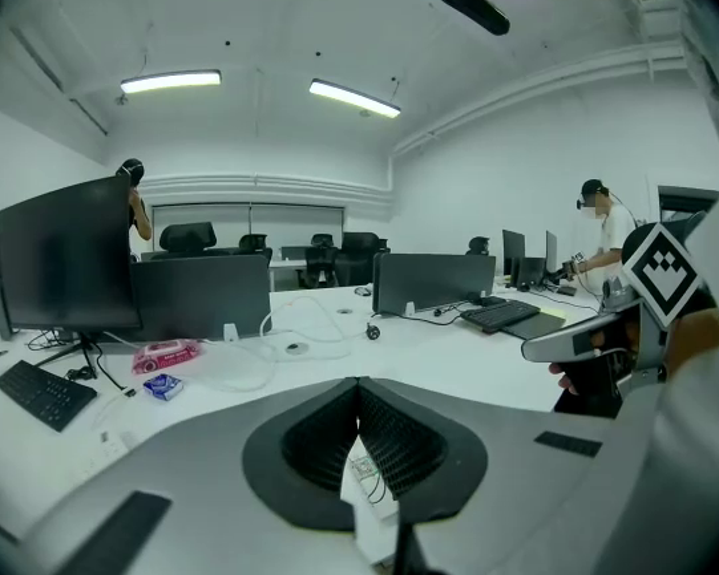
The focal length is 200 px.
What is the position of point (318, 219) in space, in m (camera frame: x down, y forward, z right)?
(-1.284, 3.640, -0.779)

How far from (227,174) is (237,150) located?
1.689 ft

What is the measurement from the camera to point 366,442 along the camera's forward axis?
0.096 m

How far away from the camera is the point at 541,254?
1.692 m

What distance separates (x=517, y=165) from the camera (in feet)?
5.709

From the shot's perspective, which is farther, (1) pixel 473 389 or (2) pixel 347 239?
(2) pixel 347 239

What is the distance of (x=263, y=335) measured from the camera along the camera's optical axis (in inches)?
23.33

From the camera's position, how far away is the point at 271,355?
19.13 inches

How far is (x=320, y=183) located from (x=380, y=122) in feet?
5.069

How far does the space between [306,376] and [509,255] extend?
1.708 meters

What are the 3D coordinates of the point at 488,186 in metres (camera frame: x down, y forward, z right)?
(-1.261, 2.114, 1.625)

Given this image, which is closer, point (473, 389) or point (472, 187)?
point (473, 389)

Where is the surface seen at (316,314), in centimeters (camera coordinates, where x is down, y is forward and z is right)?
(11.0, 81.3, -17.4)

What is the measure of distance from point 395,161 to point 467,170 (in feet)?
5.702

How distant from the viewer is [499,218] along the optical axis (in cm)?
207.1

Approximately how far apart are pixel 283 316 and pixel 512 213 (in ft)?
8.374

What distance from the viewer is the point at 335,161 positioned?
3066 millimetres

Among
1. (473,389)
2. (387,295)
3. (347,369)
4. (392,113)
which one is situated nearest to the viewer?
(473,389)

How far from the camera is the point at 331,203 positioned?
11.603 ft

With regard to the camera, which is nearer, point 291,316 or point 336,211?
point 291,316

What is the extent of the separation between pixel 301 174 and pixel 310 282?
1747 millimetres

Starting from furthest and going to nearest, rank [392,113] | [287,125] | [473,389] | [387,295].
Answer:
[287,125] > [392,113] > [387,295] > [473,389]

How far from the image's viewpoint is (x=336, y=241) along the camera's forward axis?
153.29 inches
